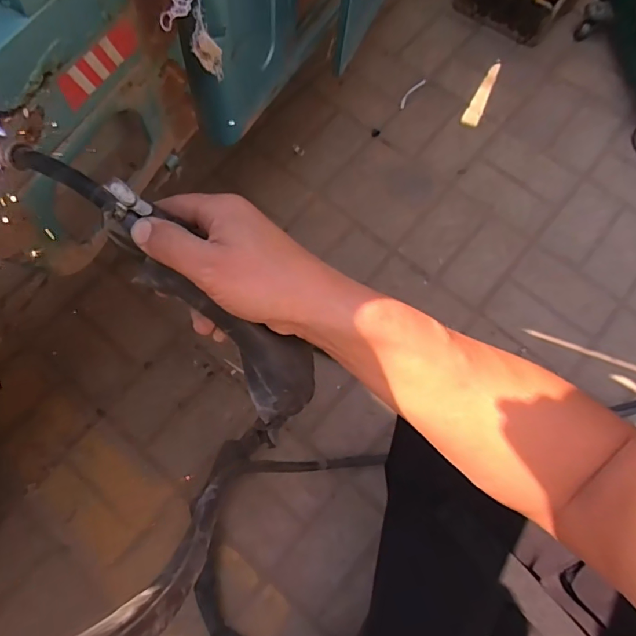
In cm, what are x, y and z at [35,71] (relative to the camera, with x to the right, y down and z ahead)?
(-20.8, -18.0, 31.8)

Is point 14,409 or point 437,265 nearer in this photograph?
point 14,409

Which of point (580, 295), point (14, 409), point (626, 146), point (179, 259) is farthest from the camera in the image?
point (626, 146)

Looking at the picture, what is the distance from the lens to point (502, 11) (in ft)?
3.506

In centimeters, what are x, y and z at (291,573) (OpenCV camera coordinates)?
(-4.7, 41.5, 73.0)

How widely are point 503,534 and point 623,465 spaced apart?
20.7cm

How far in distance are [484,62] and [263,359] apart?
1055 mm

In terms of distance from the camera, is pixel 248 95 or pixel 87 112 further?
pixel 248 95

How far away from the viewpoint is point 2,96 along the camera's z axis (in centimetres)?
30.4

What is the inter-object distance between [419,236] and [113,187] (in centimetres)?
76.3

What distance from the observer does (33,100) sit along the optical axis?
0.333m

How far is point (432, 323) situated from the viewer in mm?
284

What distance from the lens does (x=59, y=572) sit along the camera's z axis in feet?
2.312

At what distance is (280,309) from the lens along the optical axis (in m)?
0.257

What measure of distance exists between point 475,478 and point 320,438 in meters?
0.520

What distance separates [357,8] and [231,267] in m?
0.568

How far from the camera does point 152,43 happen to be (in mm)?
419

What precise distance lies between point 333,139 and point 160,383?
62.9cm

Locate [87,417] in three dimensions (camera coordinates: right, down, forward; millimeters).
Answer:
(-414, 179, 776)

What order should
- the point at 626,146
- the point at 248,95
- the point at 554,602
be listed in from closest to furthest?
the point at 554,602 < the point at 248,95 < the point at 626,146

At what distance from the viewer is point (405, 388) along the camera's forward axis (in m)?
0.287

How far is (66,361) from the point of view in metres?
0.797

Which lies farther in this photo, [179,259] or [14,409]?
[14,409]
